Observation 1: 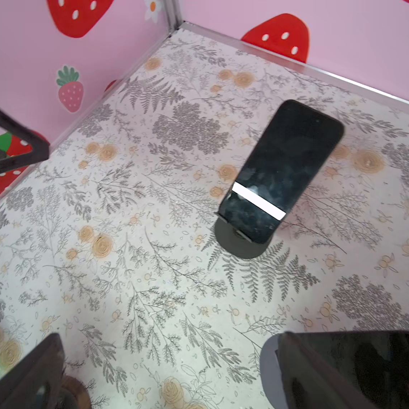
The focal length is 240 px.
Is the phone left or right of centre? right
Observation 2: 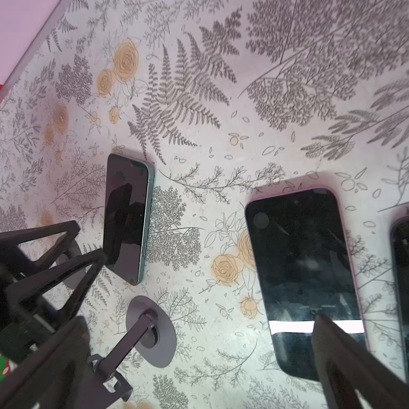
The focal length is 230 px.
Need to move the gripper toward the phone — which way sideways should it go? left
